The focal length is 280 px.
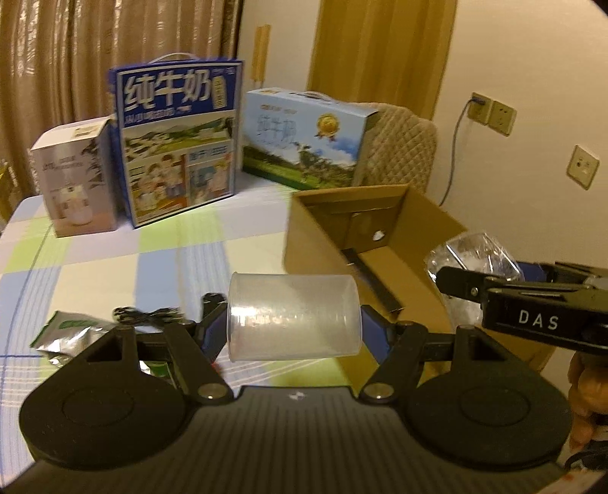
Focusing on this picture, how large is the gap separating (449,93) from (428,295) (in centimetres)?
74.8

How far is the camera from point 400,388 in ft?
0.20

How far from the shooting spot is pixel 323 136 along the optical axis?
21.25 inches

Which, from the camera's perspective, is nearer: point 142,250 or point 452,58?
point 142,250

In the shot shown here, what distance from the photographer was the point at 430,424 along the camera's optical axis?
4.5 cm

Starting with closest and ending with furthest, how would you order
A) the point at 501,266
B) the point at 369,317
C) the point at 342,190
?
the point at 369,317, the point at 501,266, the point at 342,190

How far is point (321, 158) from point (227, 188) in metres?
0.20

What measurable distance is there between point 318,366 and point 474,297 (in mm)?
216

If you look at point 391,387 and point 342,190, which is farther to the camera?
point 342,190

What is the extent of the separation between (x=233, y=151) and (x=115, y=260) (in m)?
0.29

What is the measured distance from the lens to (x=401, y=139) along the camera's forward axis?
78.6cm

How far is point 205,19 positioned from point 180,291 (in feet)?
4.19

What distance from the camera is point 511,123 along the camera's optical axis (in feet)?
1.96

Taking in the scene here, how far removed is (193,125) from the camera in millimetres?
424

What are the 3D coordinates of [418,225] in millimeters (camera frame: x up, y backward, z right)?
(25, -428, 195)

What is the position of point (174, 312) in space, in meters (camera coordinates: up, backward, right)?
(-0.084, -0.306, -0.145)

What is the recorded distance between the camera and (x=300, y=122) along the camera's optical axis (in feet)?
1.79

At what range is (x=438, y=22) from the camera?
620 mm

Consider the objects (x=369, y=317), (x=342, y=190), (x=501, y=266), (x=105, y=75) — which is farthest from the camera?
(x=105, y=75)

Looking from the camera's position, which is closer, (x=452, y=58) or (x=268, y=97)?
(x=268, y=97)

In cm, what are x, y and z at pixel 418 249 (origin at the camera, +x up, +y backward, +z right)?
(-1.4, -43.7, 19.9)

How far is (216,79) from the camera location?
15.87 inches

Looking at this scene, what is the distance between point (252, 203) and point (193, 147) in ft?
0.55
